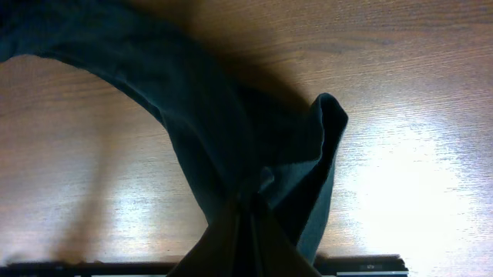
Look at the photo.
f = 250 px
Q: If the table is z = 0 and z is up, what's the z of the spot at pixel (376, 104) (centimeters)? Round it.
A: 0
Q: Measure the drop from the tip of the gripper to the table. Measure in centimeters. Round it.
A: 25
